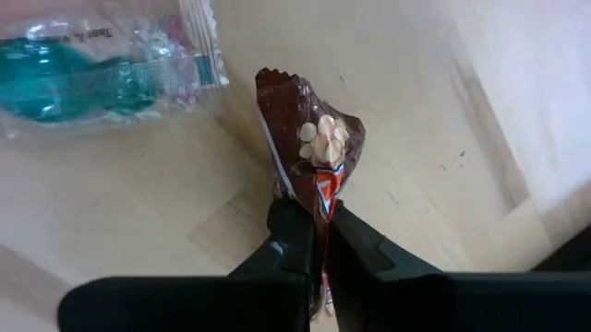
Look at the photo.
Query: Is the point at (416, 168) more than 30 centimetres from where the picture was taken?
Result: Nope.
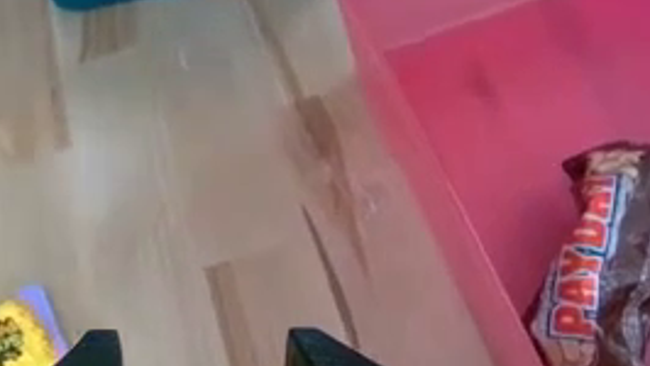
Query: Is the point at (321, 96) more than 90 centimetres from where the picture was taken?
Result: Nope.
